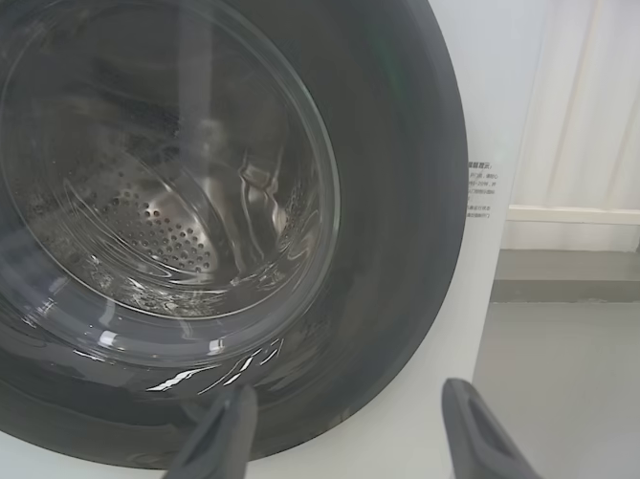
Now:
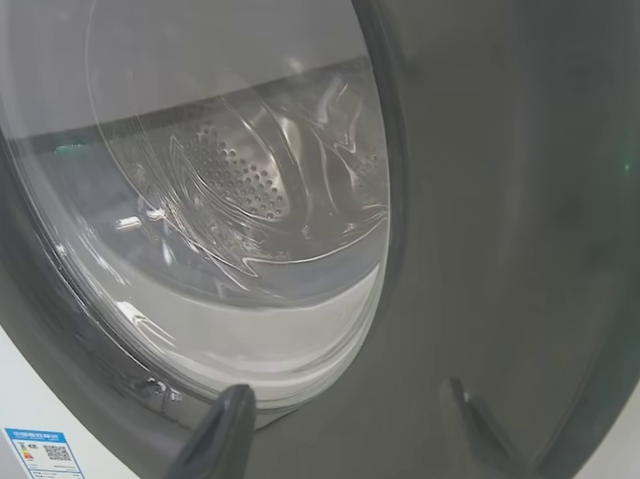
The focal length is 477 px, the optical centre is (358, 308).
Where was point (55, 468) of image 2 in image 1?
out of view
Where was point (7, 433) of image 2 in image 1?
out of view
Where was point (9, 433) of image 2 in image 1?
out of view
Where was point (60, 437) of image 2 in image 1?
out of view
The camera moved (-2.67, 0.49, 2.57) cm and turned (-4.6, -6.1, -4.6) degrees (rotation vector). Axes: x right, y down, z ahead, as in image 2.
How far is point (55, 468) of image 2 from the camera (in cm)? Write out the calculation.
Match in image 1: out of view, so can't triangulate
Depth ≈ 54.2 cm
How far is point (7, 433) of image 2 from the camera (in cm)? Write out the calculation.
Match in image 1: out of view, so can't triangulate
Depth ≈ 51.1 cm
